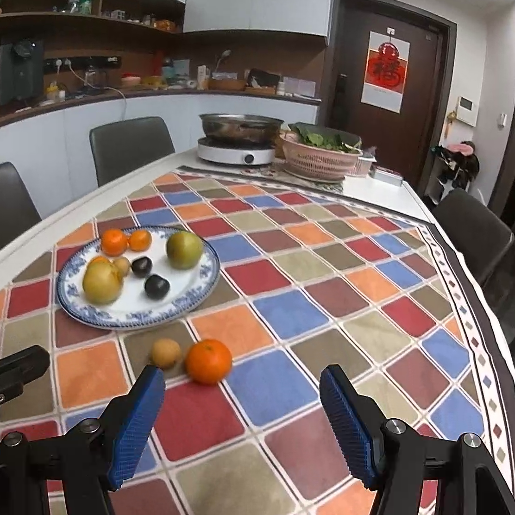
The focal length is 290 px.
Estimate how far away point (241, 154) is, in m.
0.73
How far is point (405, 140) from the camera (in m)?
1.80
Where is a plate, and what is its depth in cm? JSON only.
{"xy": [134, 310], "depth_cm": 30.1}
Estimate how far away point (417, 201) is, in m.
0.79
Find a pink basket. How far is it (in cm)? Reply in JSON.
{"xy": [326, 164], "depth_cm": 67.5}
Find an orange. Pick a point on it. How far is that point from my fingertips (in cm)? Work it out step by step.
Where the fingertips would meet: pixel (245, 370), depth ≈ 12.9 cm
Orange: pixel (208, 362), depth ≈ 22.9 cm
Forward = object depth - fingertip depth = 22.9 - 12.9 = 10.0 cm
Right of the fingertips ≈ -2.9 cm
Down from the fingertips ≈ 2.2 cm
Straight-line distance = sqrt(forward^2 + right^2 + down^2) = sqrt(10.0^2 + (-2.9)^2 + 2.2^2) = 10.6 cm
